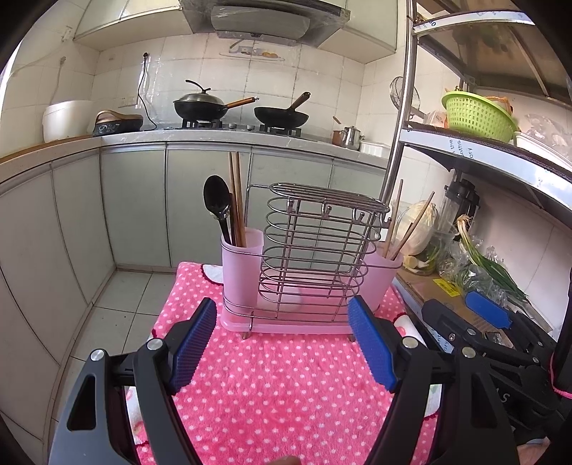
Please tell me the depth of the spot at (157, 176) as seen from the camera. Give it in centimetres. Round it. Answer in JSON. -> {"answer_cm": 87}
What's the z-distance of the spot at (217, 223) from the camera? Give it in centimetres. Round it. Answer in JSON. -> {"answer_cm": 104}
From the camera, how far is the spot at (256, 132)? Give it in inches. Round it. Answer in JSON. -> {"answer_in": 35}
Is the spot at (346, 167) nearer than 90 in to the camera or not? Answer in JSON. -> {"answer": true}
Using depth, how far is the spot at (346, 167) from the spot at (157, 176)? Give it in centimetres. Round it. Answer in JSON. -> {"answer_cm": 92}
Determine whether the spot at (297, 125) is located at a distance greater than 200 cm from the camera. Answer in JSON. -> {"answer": false}
